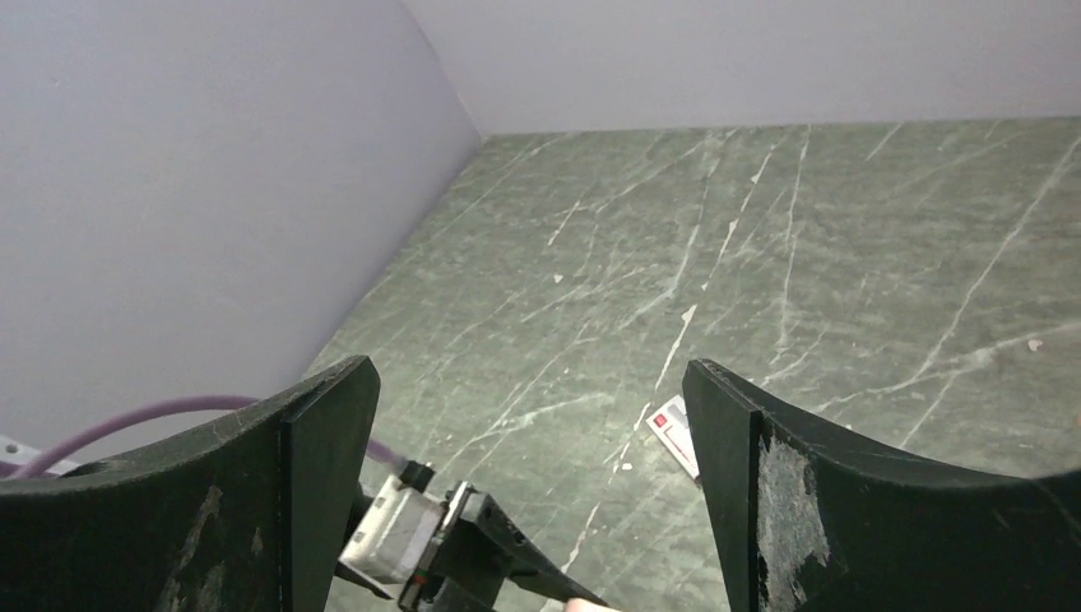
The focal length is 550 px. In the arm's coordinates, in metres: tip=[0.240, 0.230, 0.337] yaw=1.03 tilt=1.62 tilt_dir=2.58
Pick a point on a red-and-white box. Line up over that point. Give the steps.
Red-and-white box: pixel (669, 426)
Spot straight below the gripper: below the image
Error right in the image ≈ -0.028 m
Error up in the image ≈ 0.157 m
Image right, in the arm's axes = (cos(yaw), sin(yaw)) = (cos(1.03), sin(1.03)) = (0.515, 0.857)
Image up, in the arm's axes = (-sin(yaw), cos(yaw)) = (-0.857, 0.515)
Move = error right · image right + error up · image up = -0.028 · (0.515, 0.857) + 0.157 · (-0.857, 0.515) = (-0.149, 0.057) m
New position = tip + move = (0.240, 0.230) + (-0.149, 0.057) = (0.091, 0.287) m
Distance to move = √((-0.149)² + 0.057²) = 0.160 m
Lined up to begin with (within 0.02 m)? 0.160 ≥ 0.02, so no
